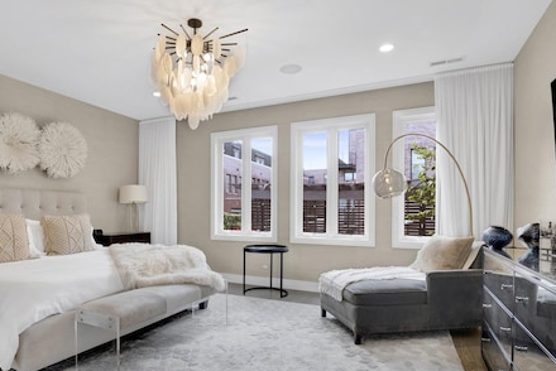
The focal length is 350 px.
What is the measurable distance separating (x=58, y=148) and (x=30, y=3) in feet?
7.02

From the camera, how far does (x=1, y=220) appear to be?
10.2 feet

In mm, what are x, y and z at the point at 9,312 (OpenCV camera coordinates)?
(-1658, 784, 1928)

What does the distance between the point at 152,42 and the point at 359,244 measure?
3335 mm

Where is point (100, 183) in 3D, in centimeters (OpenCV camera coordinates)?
(-270, -2, 503)

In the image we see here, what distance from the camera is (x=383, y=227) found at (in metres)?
4.48

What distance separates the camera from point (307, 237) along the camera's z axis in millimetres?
4866

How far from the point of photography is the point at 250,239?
5.16 metres

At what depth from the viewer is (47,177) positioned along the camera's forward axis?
167 inches

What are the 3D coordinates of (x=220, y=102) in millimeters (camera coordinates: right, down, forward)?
(-491, -672, 2914)

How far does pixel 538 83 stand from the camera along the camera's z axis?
3.18 meters

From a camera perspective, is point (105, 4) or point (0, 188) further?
point (0, 188)

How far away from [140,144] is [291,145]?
2.63 metres

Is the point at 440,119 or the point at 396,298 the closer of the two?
the point at 396,298

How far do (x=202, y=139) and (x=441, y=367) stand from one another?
173 inches

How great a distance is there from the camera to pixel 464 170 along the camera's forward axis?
4.08 meters

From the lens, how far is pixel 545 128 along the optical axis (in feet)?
9.84

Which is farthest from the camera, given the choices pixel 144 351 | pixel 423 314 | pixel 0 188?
pixel 0 188

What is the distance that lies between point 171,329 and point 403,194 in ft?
10.4

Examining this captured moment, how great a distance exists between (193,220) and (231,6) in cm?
352

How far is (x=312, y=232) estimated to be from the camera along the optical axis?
493 cm

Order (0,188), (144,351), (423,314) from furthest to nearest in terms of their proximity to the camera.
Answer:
(0,188), (423,314), (144,351)

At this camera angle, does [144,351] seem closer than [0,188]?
Yes
